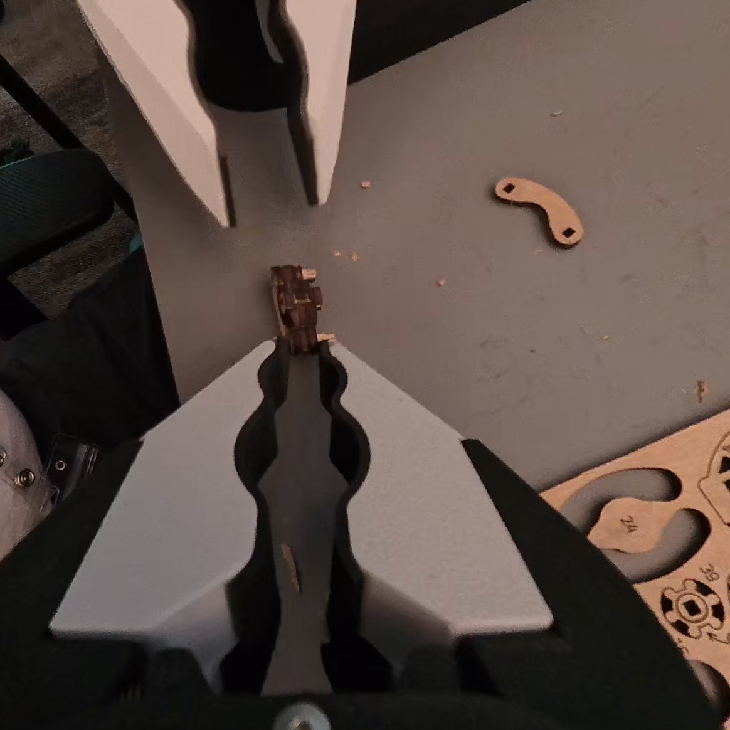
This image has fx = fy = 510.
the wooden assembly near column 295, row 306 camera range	0.155 metres
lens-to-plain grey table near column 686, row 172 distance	0.163 metres
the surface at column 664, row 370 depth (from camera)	0.145 metres
